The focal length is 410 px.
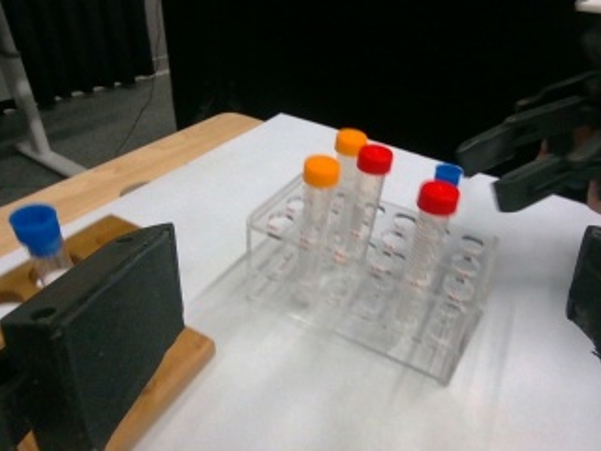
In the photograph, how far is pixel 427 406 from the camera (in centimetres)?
24.5

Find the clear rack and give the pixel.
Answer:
(464,329)

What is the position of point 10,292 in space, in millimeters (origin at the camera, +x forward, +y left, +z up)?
(188, 127, -29)

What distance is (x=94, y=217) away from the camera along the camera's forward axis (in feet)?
1.240

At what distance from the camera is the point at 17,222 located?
0.172 m

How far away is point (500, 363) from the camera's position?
273 millimetres

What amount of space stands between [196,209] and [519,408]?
31.1 cm

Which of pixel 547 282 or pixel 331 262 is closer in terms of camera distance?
pixel 331 262

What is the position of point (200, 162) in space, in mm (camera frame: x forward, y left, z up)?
(473, 113, 72)

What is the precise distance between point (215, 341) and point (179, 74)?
1.337 meters

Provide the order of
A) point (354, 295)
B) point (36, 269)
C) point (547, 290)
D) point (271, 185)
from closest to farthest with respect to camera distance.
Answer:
point (36, 269) → point (354, 295) → point (547, 290) → point (271, 185)

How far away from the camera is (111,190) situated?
451 mm

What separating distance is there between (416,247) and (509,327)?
0.454 ft

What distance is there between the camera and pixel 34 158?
158.6 cm

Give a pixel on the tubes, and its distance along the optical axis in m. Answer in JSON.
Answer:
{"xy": [427, 247], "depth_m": 0.221}

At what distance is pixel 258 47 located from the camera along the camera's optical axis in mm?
1330

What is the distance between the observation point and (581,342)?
0.290m

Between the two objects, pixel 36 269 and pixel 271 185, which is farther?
pixel 271 185

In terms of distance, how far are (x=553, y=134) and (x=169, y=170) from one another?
39.8cm
